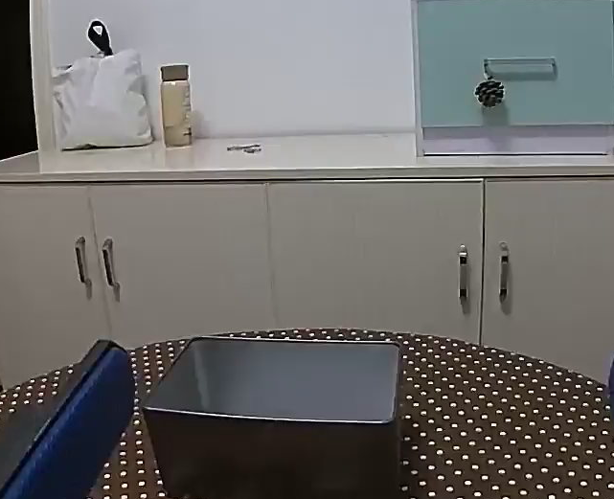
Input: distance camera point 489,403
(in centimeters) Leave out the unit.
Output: 40.8
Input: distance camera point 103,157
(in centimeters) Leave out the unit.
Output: 129.1
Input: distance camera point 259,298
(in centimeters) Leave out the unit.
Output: 109.6
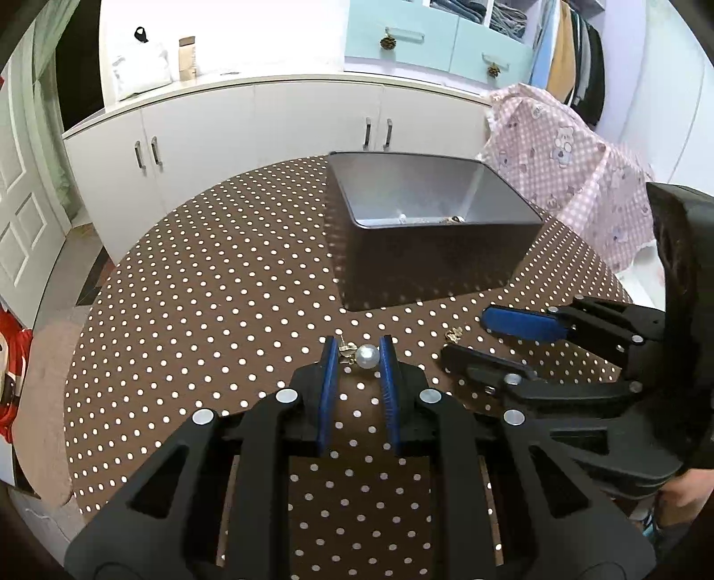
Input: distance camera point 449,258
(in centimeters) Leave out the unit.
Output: 15.9
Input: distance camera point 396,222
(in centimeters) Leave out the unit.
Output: 24.3
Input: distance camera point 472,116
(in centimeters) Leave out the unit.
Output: 77.5
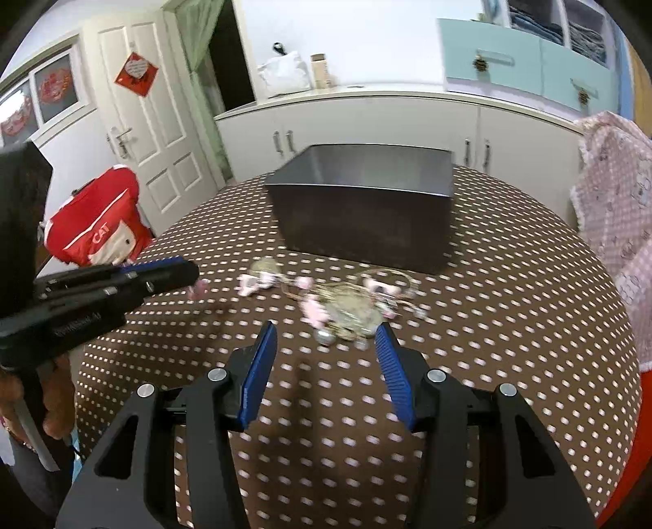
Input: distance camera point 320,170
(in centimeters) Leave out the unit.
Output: 18.5
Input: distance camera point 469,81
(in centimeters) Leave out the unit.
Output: 57.1
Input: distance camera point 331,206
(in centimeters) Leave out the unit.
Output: 17.4
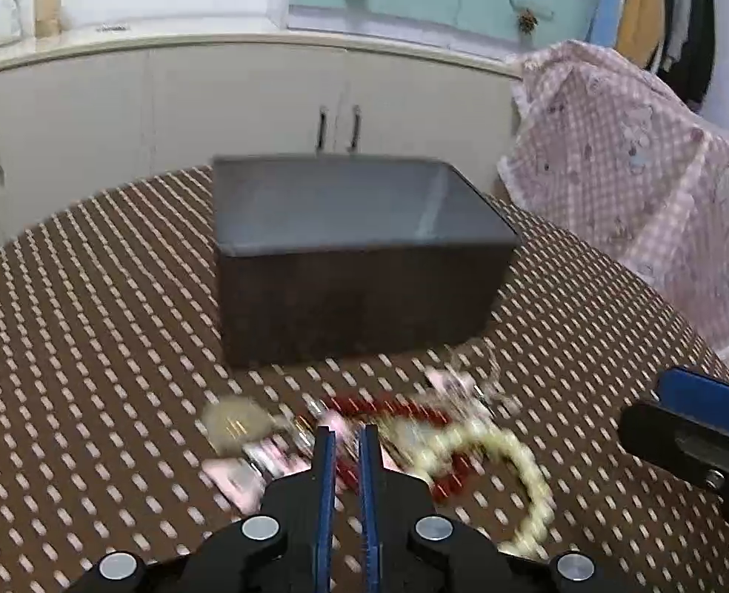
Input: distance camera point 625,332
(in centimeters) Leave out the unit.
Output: 28.3
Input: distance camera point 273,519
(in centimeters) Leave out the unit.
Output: 7.7
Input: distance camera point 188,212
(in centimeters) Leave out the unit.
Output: 30.7
